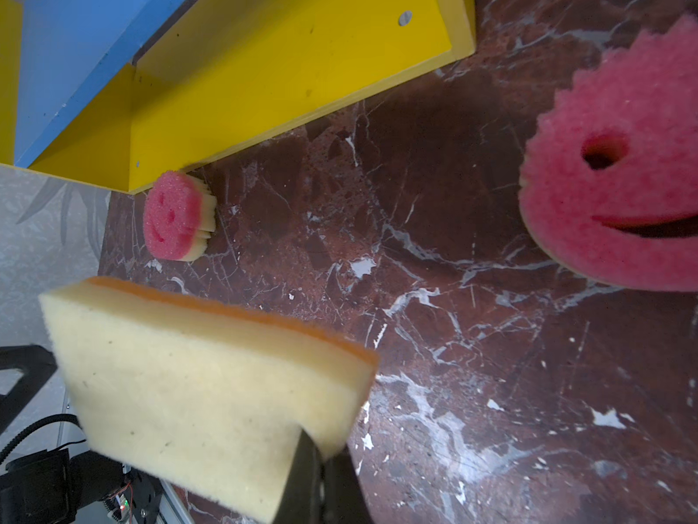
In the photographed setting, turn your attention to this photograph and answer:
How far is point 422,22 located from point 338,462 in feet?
0.82

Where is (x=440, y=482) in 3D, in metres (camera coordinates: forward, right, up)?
(0.200, 0.059, -0.135)

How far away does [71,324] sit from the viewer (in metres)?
0.09

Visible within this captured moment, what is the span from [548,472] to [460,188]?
16.0 centimetres

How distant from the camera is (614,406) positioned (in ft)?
0.53

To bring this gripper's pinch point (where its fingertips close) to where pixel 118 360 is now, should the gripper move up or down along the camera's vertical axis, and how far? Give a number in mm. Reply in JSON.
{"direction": "up", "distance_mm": 20}

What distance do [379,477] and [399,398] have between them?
5.9 centimetres

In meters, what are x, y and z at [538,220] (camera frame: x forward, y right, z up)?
(0.150, 0.088, 0.018)

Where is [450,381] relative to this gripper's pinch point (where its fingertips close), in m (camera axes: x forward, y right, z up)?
(0.107, 0.076, -0.022)

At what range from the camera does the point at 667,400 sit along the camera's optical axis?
0.506ft

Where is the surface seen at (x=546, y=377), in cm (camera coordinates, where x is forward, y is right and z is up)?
(17.6, 10.8, -6.0)

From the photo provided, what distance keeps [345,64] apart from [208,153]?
0.19m

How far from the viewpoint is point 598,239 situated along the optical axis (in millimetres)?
139

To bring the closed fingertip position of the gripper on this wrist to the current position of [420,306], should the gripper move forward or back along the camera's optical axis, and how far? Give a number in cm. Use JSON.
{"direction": "forward", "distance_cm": 12.0}

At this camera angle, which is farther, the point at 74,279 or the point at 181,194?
the point at 74,279

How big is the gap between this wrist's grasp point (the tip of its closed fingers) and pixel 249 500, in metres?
0.03

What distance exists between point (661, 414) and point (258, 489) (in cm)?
18.6

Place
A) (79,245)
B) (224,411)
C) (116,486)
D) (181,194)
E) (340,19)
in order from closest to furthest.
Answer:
(224,411), (340,19), (181,194), (116,486), (79,245)

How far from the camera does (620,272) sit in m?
0.14

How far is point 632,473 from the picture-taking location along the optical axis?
0.16 m

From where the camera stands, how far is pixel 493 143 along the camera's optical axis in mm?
196

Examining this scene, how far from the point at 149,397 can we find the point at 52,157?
462 mm

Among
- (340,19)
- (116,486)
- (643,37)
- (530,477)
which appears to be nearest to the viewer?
(643,37)

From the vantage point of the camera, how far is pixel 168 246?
0.32 metres

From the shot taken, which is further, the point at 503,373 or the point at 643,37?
the point at 503,373

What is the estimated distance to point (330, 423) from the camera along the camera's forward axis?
0.256 feet

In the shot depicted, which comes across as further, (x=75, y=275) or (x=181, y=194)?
(x=75, y=275)
